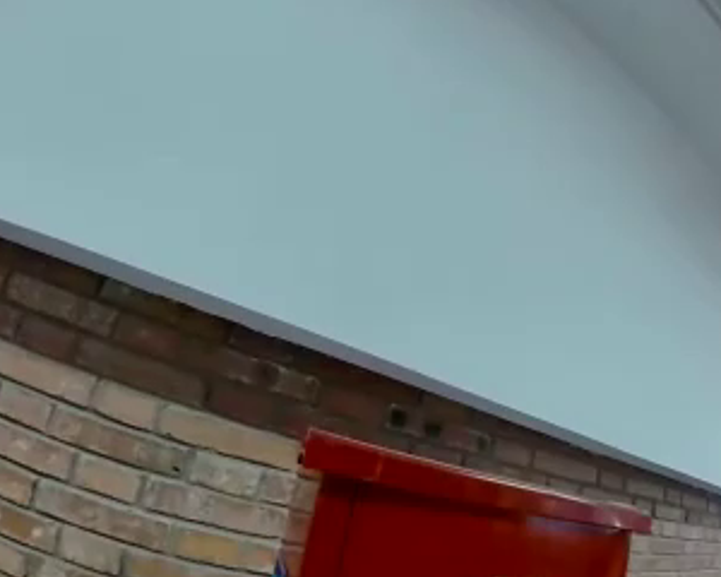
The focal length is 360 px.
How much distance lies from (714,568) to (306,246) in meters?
1.822

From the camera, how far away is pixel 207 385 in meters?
0.602

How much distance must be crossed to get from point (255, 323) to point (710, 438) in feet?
4.396

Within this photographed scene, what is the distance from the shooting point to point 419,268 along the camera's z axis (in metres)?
0.652

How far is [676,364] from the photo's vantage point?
79.0cm

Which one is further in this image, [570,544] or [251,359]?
[251,359]

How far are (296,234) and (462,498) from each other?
487 mm

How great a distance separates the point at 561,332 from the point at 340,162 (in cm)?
55.2

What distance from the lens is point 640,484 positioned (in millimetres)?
726

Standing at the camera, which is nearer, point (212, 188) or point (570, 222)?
point (212, 188)

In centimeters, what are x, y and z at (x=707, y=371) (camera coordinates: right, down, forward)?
(115.8, 20.8, 84.2)

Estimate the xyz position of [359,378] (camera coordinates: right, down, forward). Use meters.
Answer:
(-0.006, 0.161, 0.664)

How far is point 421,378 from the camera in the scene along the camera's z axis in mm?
591

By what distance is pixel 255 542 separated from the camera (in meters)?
0.513

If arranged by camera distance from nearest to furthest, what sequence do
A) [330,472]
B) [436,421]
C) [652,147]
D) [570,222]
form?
[330,472]
[436,421]
[570,222]
[652,147]

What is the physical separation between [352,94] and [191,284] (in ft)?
1.576

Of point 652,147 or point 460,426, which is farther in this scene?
point 652,147

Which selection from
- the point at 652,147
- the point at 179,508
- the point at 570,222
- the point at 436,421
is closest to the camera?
the point at 179,508

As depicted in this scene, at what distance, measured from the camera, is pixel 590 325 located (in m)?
0.724

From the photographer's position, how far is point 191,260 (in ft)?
1.824

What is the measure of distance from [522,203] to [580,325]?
313 mm

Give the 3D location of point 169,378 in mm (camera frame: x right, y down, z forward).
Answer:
(-317, 128, 592)

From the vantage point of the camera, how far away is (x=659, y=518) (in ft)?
2.288
